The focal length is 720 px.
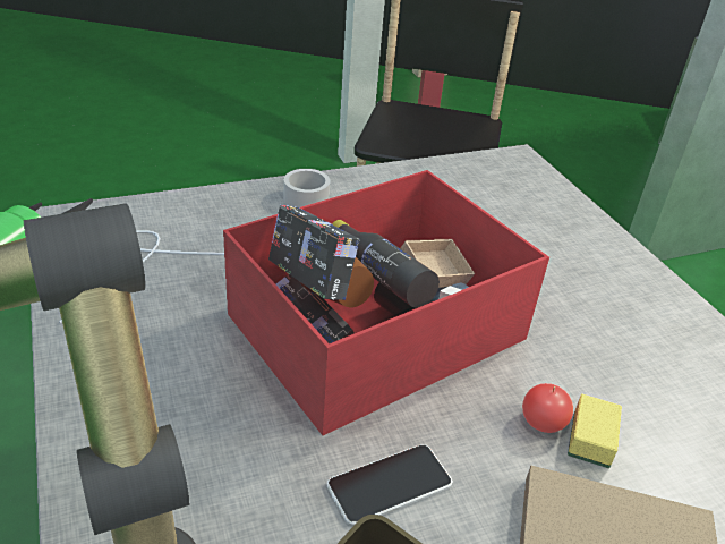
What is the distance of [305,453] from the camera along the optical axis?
991 millimetres

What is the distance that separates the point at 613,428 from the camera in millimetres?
1016

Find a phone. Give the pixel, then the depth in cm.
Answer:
(389, 484), 95.2 cm

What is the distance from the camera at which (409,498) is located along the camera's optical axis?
93.8 centimetres

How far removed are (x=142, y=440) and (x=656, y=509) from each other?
64.4cm

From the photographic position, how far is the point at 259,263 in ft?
3.870

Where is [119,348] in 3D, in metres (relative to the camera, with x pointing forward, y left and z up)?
(0.662, 0.223, -0.070)

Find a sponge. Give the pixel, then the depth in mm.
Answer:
(595, 431), 1010 mm

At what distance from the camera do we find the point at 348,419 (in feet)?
3.390

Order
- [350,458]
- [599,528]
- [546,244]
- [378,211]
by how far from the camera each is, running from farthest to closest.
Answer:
[546,244], [378,211], [350,458], [599,528]

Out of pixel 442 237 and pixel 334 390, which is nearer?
pixel 334 390

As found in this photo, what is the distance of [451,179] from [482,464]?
777 millimetres

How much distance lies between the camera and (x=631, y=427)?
1073 millimetres

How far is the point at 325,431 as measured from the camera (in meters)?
1.015

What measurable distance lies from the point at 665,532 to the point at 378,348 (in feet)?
1.377

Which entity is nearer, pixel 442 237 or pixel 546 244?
pixel 442 237

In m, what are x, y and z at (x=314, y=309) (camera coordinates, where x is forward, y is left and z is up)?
(1.130, 0.075, -0.059)

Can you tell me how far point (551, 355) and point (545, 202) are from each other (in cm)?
48.6

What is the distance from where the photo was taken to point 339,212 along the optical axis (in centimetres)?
122.1

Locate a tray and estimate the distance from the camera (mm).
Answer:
(441, 260), 1225 mm
